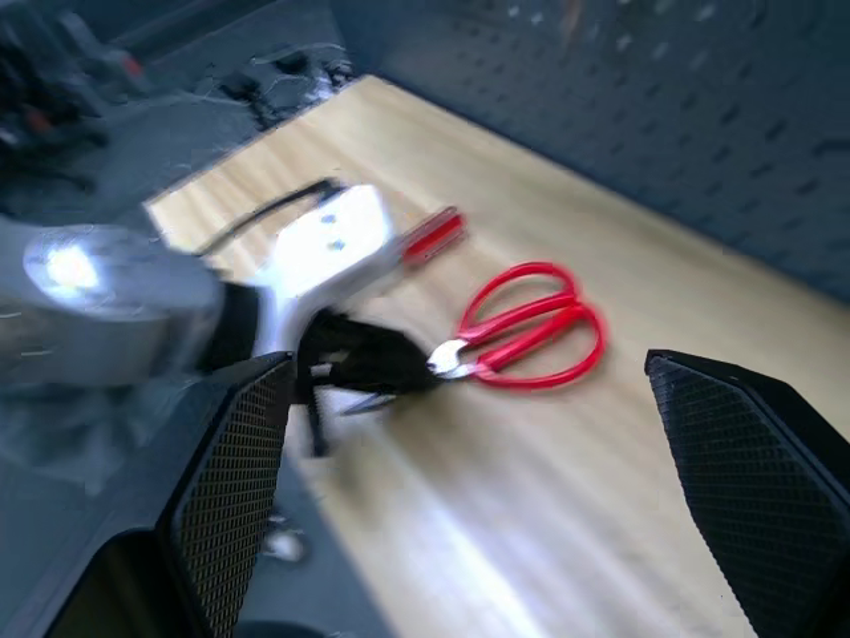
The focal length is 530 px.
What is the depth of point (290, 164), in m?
0.536
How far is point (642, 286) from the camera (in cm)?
32.6
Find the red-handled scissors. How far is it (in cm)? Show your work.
Position in the image: (567, 311)
Edges: (460, 378), (579, 299)
Span in the image = sqrt((579 - 460)^2 + (378 - 299)^2) = 143 px
Real span: about 8.8 cm
Depth = focal length * real span / span in the image = 530 * 8.8 / 143 = 32.6 cm
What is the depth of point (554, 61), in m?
0.357
